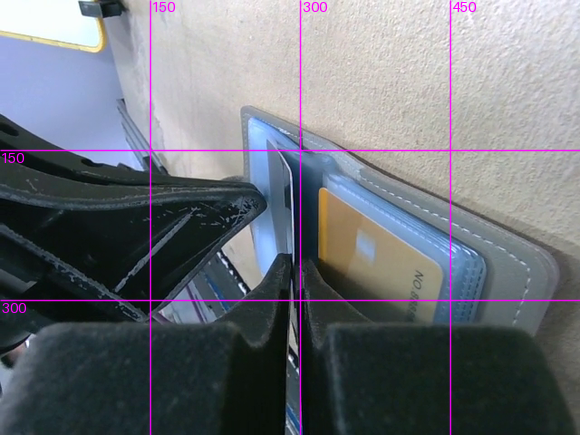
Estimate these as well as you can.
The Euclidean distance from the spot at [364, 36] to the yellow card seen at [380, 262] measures 0.067 meters.
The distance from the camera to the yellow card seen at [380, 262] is 0.107 meters.
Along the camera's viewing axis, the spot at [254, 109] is 0.176 meters out.
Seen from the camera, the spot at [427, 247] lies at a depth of 0.089 meters.
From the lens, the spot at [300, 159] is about 0.139 meters away.
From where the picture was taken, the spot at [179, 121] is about 0.313 meters away.
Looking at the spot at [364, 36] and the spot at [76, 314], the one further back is the spot at [76, 314].
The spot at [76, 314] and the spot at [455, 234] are 0.153 meters apart.
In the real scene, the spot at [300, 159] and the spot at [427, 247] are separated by 0.066 meters, point to point.
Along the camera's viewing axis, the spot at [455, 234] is 0.088 meters out.
